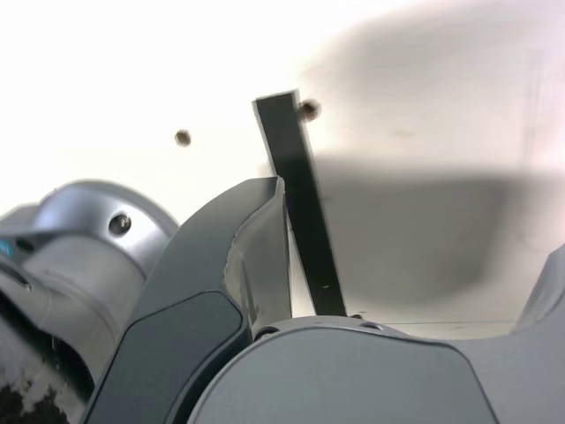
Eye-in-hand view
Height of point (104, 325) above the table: 2.4 inches.
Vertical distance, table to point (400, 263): 0.0 inches.
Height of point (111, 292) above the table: 1.8 inches.
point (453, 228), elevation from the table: 0.0 inches.
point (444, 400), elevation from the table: 4.9 inches.
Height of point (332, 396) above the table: 4.9 inches.
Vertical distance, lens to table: 6.0 inches.
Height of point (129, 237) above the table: 0.7 inches.
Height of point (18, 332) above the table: 3.5 inches.
